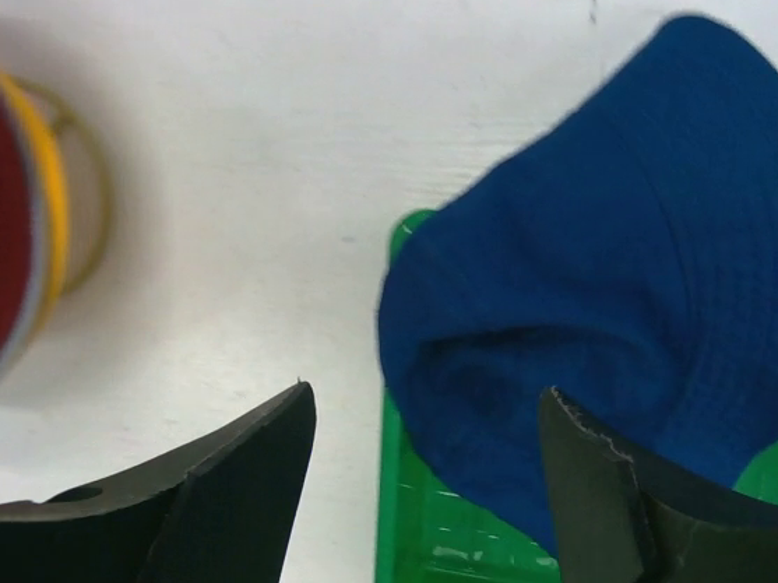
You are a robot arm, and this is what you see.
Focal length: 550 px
Question: Work out how far left or right the blue hat is from the claw. A rough figure will do.
Answer: right by 8cm

Question: Distance the end effector must still advance to come level with the blue hat? A rough figure will do.
Answer: roughly 7cm

